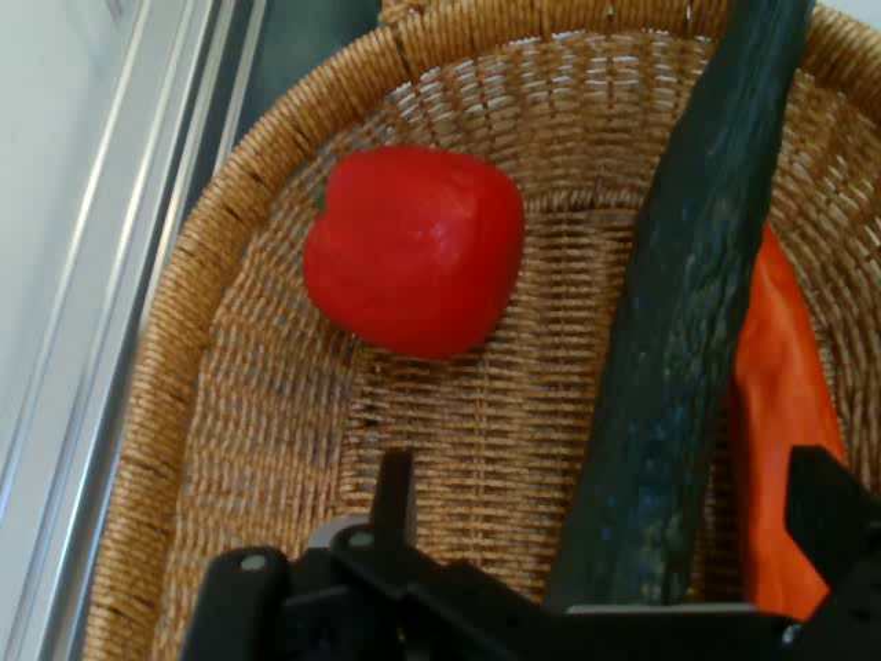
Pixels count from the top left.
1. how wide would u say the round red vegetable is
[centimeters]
6.9 centimetres
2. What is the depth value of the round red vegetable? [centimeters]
25.7 centimetres
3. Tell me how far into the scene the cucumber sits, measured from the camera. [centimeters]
22.4 centimetres
